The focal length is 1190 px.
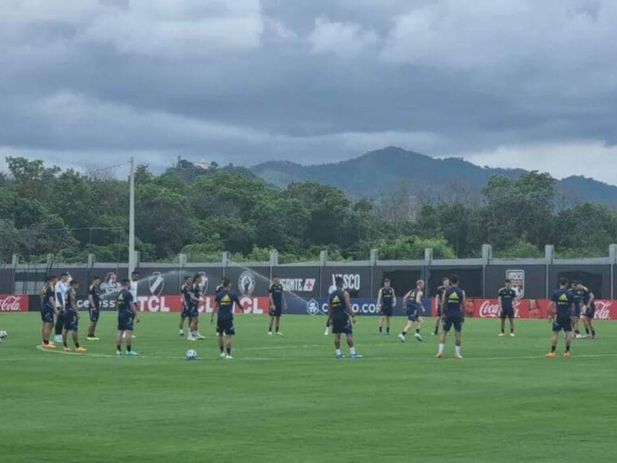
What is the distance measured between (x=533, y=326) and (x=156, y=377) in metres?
29.3

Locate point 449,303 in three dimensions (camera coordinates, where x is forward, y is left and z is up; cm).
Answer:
(3044, -362, -185)

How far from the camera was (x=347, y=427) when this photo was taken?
1657cm

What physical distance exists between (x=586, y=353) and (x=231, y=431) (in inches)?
700

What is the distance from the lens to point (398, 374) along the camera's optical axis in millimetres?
25117

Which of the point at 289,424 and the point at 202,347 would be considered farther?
the point at 202,347

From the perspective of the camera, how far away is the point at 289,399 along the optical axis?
801 inches

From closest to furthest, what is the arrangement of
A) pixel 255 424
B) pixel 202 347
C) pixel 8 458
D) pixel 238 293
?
1. pixel 8 458
2. pixel 255 424
3. pixel 202 347
4. pixel 238 293

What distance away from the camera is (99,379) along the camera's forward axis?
2463 cm

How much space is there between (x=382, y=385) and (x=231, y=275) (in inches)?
2184

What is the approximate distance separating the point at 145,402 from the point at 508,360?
469 inches

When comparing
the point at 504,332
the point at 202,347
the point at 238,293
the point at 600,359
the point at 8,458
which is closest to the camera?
the point at 8,458

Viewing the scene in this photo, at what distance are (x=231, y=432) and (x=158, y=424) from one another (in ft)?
4.75

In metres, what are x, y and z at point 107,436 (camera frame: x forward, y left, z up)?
(15.87, 2.66, -2.72)

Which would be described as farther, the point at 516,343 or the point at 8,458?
the point at 516,343

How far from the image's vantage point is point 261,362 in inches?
1154

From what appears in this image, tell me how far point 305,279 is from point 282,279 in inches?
68.5

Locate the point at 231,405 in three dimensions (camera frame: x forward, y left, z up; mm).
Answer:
(19427, 1256, -2840)

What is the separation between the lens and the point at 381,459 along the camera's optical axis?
13.8 meters

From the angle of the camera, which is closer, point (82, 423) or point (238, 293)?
point (82, 423)

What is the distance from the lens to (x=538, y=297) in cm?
6477

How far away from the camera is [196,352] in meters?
32.5

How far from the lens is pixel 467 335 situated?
4203 cm
